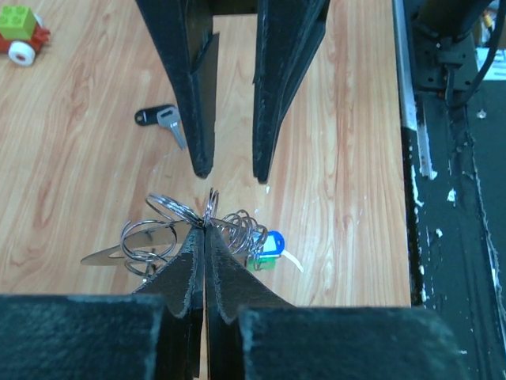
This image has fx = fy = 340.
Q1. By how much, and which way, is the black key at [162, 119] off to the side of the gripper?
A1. Looks like 0.050 m to the left.

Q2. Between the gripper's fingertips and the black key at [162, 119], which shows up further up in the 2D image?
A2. In the 2D image, the black key at [162, 119] appears further up.

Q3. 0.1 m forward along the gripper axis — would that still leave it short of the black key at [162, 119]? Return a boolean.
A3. true

